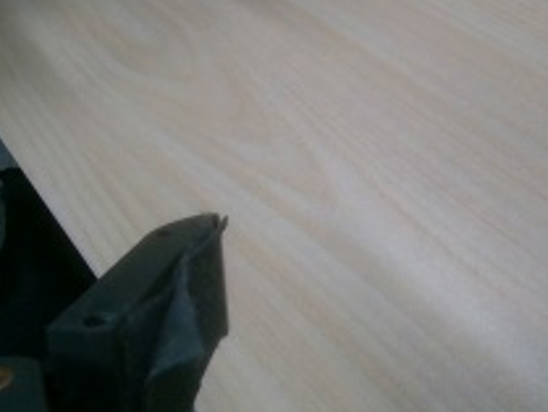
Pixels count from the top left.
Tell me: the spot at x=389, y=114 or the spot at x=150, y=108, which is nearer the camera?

The spot at x=389, y=114.

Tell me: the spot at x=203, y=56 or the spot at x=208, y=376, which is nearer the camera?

The spot at x=208, y=376.

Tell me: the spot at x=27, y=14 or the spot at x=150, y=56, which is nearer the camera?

The spot at x=150, y=56.

